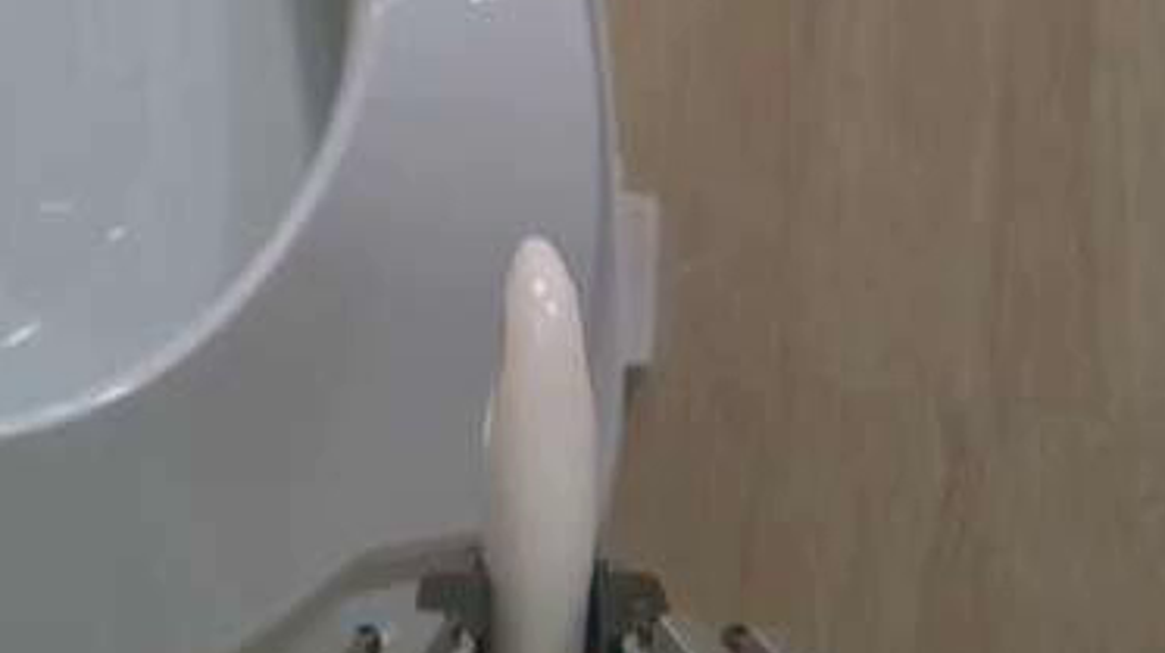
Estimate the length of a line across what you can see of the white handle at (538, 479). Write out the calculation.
Actual size: about 2.0 cm
Opposite edges: (491, 479), (598, 479)
Size in the image = 598 - 491 = 107 px
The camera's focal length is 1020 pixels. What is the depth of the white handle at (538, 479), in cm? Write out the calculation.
Depth = focal length * actual size / size in the image = 1020 * 2.0 / 107 = 19.1 cm
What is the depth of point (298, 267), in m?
0.25
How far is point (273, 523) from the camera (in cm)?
24.3
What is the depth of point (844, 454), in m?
0.60
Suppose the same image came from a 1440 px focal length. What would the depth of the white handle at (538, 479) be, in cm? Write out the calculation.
Depth = focal length * actual size / size in the image = 1440 * 2.0 / 107 = 26.9 cm
